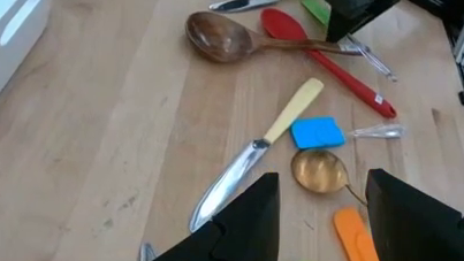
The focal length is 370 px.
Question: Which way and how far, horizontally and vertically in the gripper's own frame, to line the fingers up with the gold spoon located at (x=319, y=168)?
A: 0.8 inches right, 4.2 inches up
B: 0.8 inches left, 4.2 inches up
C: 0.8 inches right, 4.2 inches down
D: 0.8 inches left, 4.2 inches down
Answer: C

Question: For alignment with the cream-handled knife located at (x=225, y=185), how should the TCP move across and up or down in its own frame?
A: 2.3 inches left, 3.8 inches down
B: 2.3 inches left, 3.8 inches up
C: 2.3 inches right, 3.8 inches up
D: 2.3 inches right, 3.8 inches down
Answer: A

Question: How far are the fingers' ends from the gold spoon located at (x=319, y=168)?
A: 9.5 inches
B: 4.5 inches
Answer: A

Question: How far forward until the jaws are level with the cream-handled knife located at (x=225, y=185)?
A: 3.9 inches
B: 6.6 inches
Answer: B

